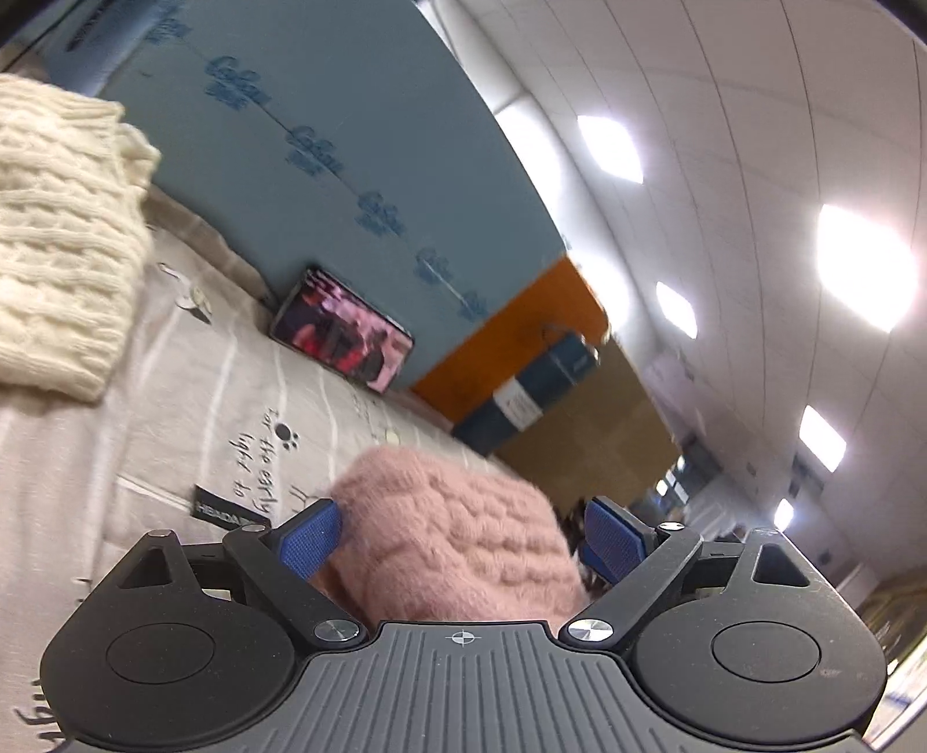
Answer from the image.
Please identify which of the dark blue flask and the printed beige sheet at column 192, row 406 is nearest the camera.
The nearer to the camera, of the dark blue flask and the printed beige sheet, is the printed beige sheet.
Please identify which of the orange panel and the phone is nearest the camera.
The nearer to the camera, of the orange panel and the phone, is the phone.
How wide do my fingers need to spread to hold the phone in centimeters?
The physical width of the phone comes out to 7.1 cm.
